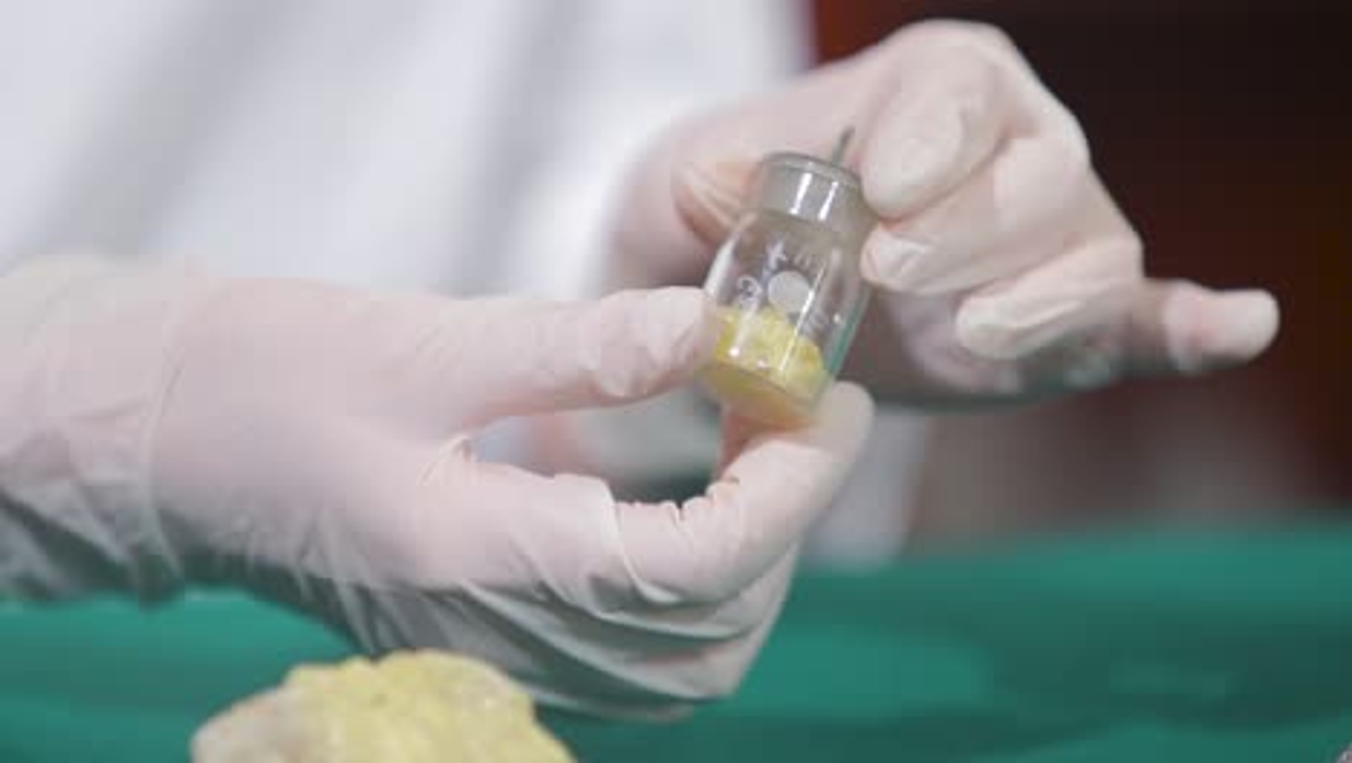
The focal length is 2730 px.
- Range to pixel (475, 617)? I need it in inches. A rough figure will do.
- about 19 inches
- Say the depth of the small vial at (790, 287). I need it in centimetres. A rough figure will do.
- about 49 centimetres
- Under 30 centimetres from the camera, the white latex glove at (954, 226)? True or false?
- false
